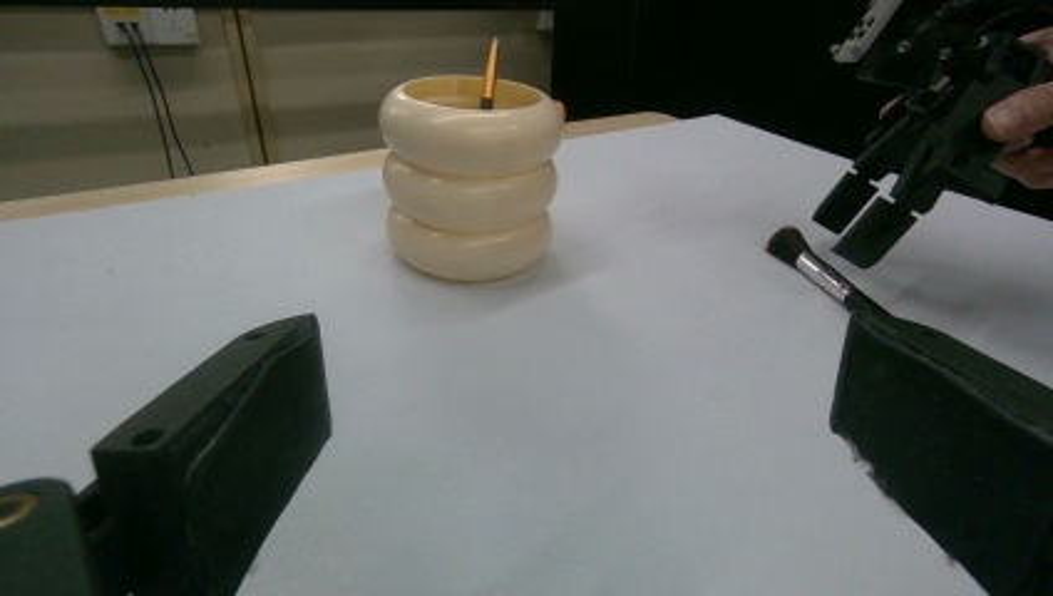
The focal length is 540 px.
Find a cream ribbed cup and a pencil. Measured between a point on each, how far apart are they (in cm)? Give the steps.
Cream ribbed cup: pixel (470, 170), depth ≈ 27.4 cm
Pencil: pixel (492, 68), depth ≈ 32.8 cm
Gap across the image ≈ 7.6 cm
Depth gap = 32.8 - 27.4 = 5.4 cm
Total distance = √(gap across the image² + depth gap²) = √(7.6² + 5.4²) = 9.3 cm
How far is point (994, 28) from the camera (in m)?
0.282
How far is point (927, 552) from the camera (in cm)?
19.3
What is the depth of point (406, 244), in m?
0.311
